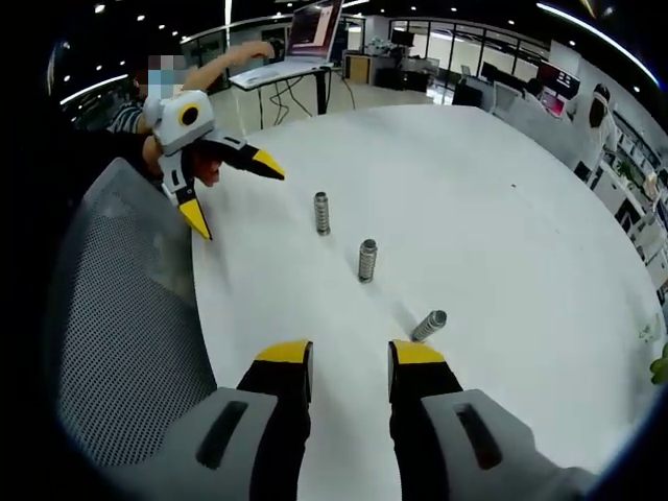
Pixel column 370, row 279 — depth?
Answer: Looks like 233 mm.
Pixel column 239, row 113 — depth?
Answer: Looks like 2431 mm.
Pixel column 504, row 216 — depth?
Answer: Looks like 302 mm.
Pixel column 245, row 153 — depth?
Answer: Looks like 235 mm.
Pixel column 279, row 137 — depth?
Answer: Looks like 481 mm.
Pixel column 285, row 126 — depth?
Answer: Looks like 525 mm.
